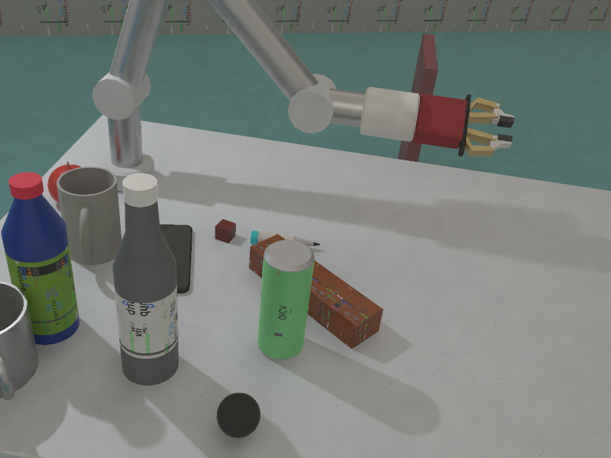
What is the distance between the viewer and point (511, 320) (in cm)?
81.7

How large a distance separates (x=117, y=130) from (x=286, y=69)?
0.268 meters

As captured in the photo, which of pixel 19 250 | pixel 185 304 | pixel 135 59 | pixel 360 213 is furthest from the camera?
pixel 360 213

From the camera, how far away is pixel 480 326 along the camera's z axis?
2.632 ft

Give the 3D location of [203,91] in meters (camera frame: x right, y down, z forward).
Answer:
(-0.459, -0.621, 2.897)

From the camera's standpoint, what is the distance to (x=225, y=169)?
1.061 meters

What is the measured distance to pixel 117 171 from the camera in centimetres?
95.6

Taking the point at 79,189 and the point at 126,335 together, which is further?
the point at 79,189

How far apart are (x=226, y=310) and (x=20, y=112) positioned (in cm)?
212.9

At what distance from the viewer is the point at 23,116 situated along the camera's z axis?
253.0 centimetres

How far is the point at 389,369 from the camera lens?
0.727 metres

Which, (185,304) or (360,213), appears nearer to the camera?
(185,304)

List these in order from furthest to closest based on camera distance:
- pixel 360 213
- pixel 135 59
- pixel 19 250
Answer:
pixel 360 213 → pixel 135 59 → pixel 19 250

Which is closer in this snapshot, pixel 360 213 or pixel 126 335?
pixel 126 335

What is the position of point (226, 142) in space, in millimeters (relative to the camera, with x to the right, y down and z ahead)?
(-140, -154, 1139)

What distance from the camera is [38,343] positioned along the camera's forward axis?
70.6 centimetres

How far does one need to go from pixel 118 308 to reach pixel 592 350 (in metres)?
0.560

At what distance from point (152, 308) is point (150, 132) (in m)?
0.595

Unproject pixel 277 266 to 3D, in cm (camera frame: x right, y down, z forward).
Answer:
(-2.8, 3.8, 64.9)

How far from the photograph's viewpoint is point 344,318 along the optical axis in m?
0.737

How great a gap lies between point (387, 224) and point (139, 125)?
0.397 m

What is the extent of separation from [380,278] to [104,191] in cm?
37.1

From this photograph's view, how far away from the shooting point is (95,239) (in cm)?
80.7
